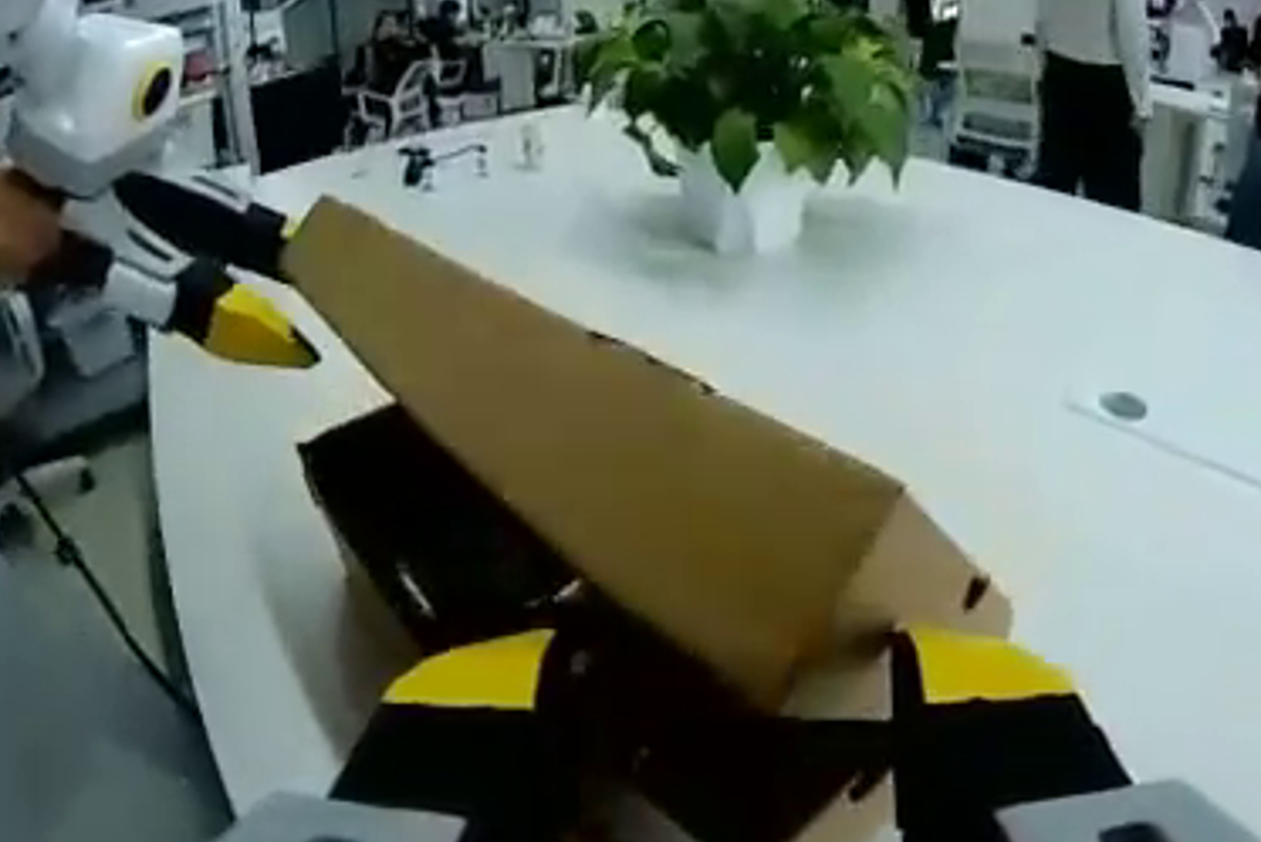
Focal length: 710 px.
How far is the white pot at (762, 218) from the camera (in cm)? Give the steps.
Real size ~ 13.8 cm
Opposite edges: (685, 205), (806, 193)
Apparent size = sqrt((806 - 685)**2 + (205 - 193)**2) = 122 px
Depth = focal length * real size / apparent size = 710 * 13.8 / 122 = 80.3 cm
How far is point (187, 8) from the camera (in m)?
1.496
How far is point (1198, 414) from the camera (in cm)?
46.7
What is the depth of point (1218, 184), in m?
2.366
